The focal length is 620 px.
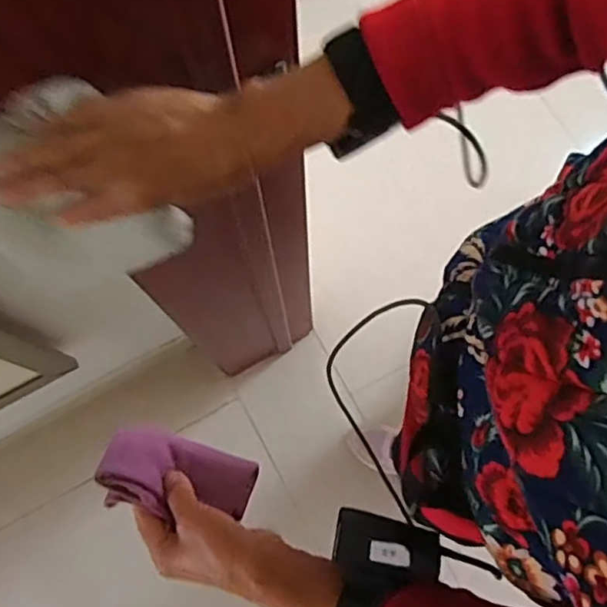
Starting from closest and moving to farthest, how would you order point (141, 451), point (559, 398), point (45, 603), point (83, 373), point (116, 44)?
1. point (559, 398)
2. point (116, 44)
3. point (141, 451)
4. point (83, 373)
5. point (45, 603)

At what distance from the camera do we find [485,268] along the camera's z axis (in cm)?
33.1

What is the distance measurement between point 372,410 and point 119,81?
1062 mm

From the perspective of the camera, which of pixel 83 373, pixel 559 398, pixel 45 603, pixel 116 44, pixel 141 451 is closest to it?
pixel 559 398

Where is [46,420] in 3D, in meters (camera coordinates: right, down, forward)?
(-0.577, 0.263, 1.390)

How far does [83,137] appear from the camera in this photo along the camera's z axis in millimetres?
373

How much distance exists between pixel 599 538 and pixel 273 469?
1.188 meters

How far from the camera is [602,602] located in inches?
8.28

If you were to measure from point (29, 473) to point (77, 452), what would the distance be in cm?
11.8

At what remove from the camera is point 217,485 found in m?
0.506

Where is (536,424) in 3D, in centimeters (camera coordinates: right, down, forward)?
(9.8, 5.1, 25.9)

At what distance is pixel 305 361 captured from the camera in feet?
4.603

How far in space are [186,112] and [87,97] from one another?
0.191 feet

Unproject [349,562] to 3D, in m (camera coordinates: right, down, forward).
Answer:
(0.030, 0.168, 0.402)

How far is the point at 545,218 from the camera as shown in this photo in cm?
31.3

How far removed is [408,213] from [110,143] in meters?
1.101

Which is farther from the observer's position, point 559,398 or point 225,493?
point 225,493

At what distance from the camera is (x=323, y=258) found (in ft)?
4.507

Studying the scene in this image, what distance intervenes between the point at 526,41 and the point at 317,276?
1.045m

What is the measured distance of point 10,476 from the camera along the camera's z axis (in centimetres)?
144.5

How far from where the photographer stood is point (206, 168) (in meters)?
0.381

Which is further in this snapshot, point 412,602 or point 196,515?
point 196,515

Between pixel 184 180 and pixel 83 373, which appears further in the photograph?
pixel 83 373
